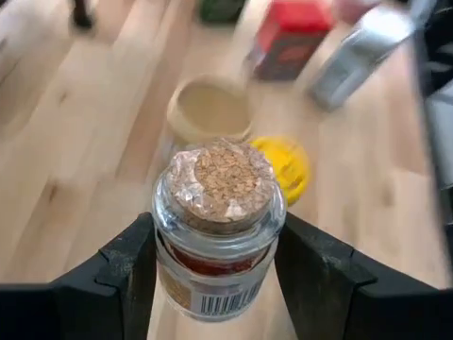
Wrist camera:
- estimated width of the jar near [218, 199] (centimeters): 4
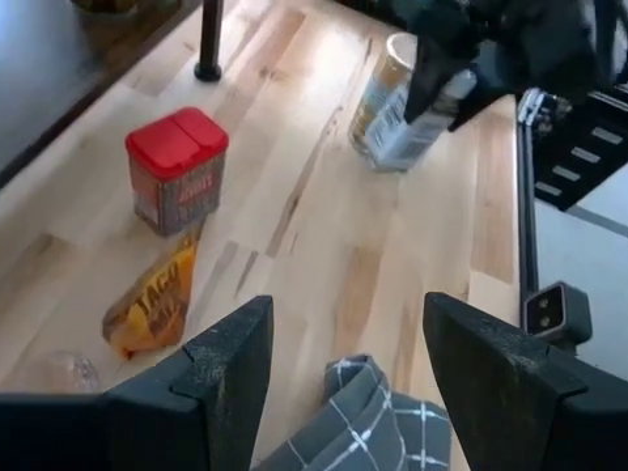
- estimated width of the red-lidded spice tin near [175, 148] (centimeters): 8
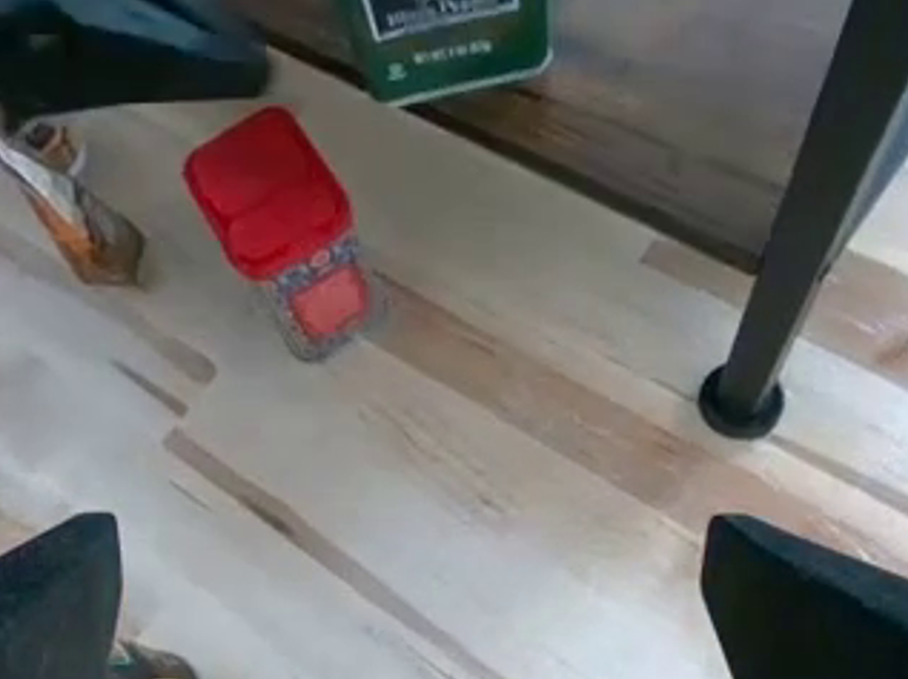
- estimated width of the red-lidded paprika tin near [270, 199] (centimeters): 5
